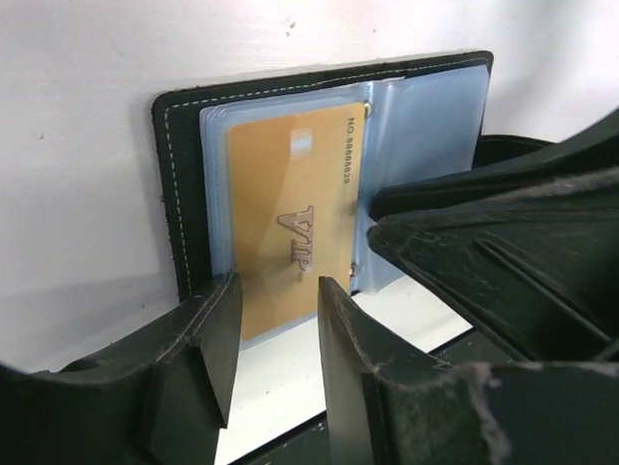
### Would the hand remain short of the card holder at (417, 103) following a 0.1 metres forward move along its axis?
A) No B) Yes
A

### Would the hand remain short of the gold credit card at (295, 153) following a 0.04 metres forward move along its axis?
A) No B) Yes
A

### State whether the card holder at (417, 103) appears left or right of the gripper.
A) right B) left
A

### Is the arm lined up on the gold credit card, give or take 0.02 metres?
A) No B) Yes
A

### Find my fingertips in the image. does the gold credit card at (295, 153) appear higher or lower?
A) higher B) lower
A

